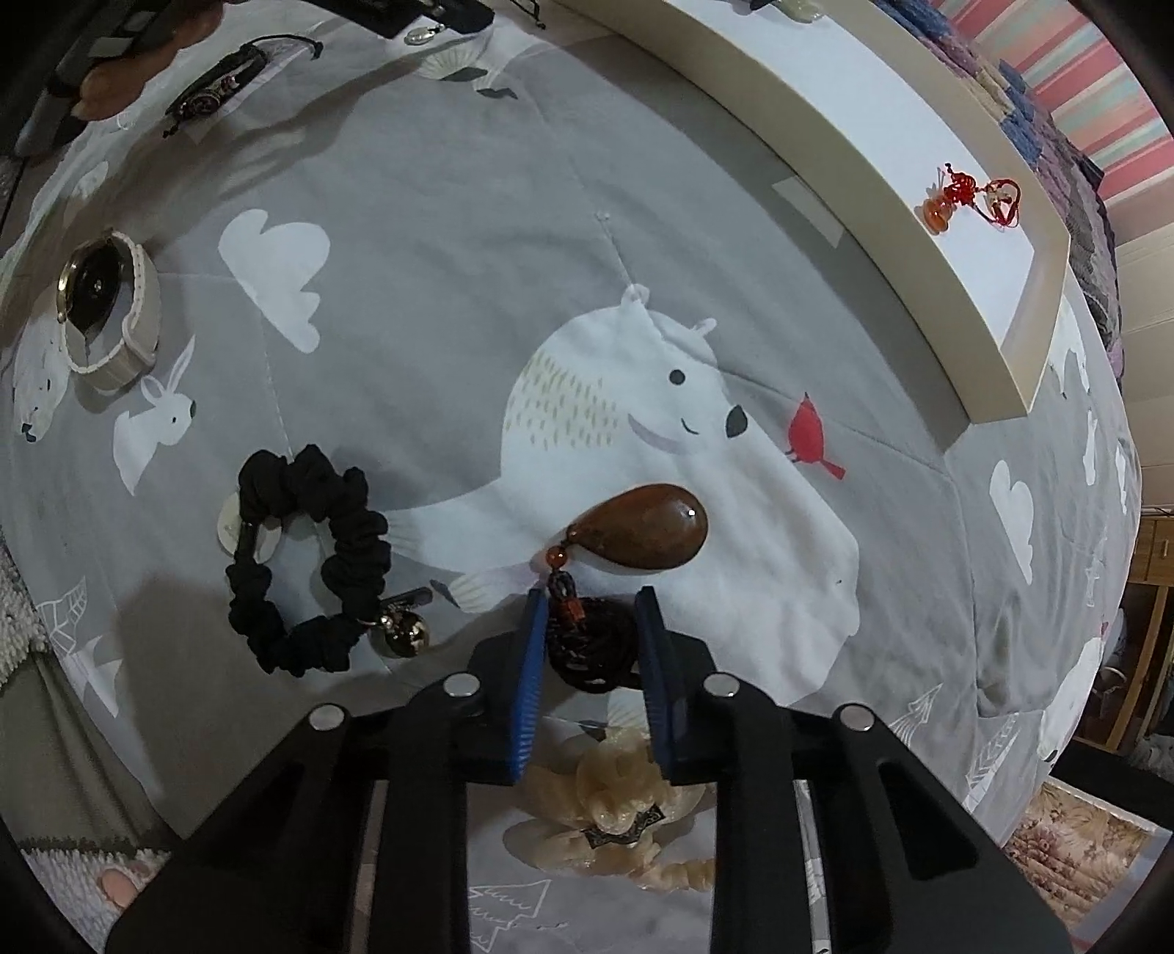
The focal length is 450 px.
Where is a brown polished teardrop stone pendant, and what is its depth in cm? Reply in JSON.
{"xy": [639, 525], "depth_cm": 12.4}
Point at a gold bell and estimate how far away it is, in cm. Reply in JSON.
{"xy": [403, 632], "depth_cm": 11.3}
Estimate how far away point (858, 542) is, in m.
0.141
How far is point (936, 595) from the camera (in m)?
0.147
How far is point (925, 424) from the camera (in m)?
0.147
